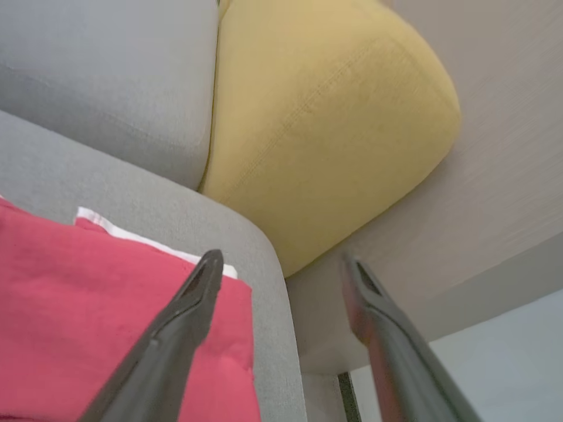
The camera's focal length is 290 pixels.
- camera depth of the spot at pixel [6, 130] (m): 0.292
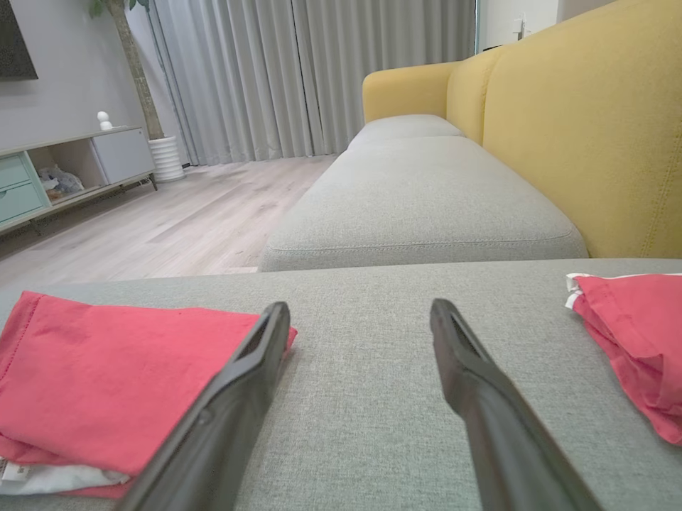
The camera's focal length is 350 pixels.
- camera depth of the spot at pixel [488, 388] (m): 0.073
